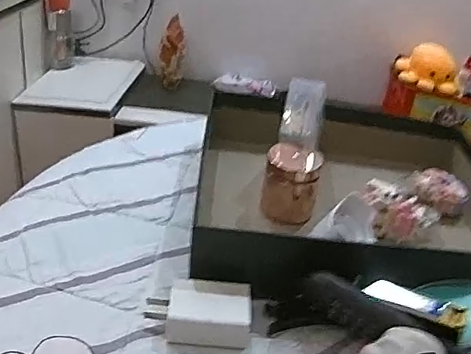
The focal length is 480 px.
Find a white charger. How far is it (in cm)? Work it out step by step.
Location: (209, 314)
Opposite edges: (166, 310), (252, 318)
Size in pixels = √((252 - 166)² + (318 - 310)²) = 86 px
True size ≈ 5.1 cm
Distance = focal length × true size / size in pixels = 480 × 5.1 / 86 = 28.5 cm
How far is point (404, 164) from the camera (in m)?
0.498
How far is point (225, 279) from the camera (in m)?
0.315
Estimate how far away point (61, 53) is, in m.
1.415
